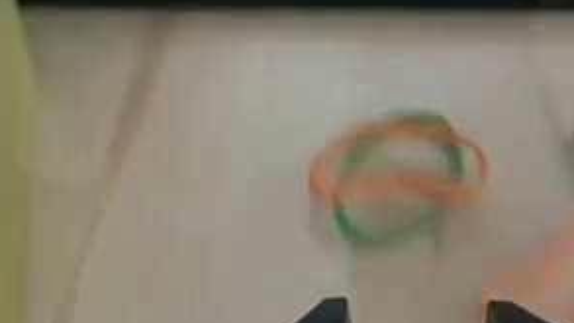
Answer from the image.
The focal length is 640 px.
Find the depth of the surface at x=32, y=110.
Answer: around 275 millimetres
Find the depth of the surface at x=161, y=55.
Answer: around 310 millimetres
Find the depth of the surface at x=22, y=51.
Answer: around 268 millimetres
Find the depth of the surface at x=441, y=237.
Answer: around 225 millimetres
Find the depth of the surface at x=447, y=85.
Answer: around 287 millimetres
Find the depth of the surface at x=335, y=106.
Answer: around 279 millimetres
